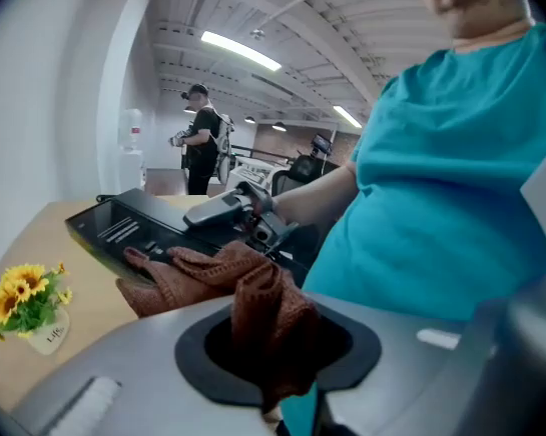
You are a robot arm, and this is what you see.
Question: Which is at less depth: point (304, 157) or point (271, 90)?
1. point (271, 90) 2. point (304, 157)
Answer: 2.

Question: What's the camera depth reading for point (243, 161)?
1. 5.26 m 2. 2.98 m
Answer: 2.

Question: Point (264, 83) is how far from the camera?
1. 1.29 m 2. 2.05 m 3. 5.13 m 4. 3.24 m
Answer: 4.

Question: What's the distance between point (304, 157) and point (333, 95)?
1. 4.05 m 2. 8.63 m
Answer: 1.

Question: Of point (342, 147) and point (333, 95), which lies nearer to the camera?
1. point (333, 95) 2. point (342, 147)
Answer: 1.

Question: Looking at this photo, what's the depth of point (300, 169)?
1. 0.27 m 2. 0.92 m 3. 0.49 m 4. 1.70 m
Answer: 2.

